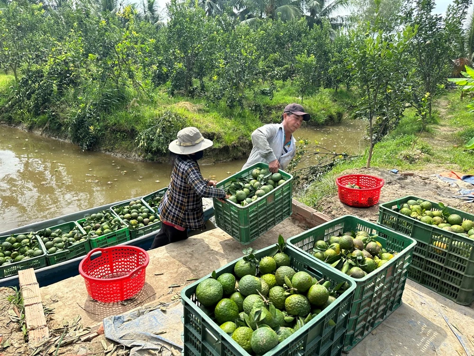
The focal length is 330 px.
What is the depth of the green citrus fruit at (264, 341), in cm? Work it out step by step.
Endpoints: (251, 347), (275, 331)
True size ≈ 15.4 cm
Apparent size = √((275 - 251)² + (347 - 331)²) = 29 px
Distance = focal length × true size / apparent size = 330 × 15.4 / 29 = 175.2 cm
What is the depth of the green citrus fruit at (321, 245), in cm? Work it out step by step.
Endpoints: (314, 245), (328, 245)
True size ≈ 12.6 cm
Apparent size = 328 - 314 = 14 px
Distance = focal length × true size / apparent size = 330 × 12.6 / 14 = 297.0 cm
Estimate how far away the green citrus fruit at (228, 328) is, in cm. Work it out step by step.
Endpoints: (222, 323), (233, 332)
True size ≈ 8.5 cm
Apparent size = √((233 - 222)² + (332 - 323)²) = 14 px
Distance = focal length × true size / apparent size = 330 × 8.5 / 14 = 200.4 cm
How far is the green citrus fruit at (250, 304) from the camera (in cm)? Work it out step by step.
Endpoints: (243, 310), (260, 297)
True size ≈ 14.0 cm
Apparent size = √((260 - 243)² + (310 - 297)²) = 21 px
Distance = focal length × true size / apparent size = 330 × 14.0 / 21 = 220.0 cm
